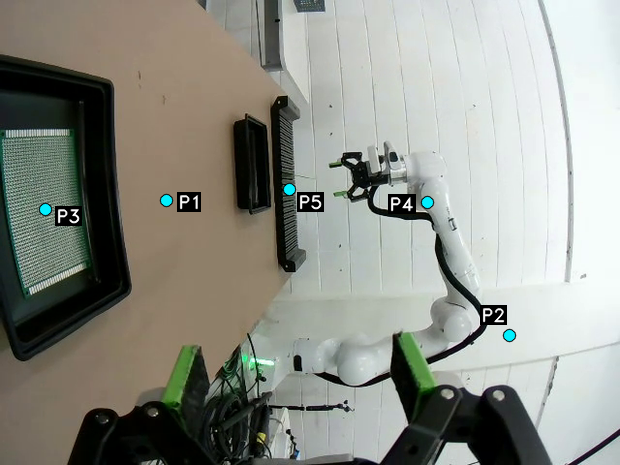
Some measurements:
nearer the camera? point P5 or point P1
point P1
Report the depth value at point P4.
91.1 centimetres
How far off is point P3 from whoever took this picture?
21.1 centimetres
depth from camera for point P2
194.4 centimetres
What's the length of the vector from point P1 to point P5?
60.7 centimetres
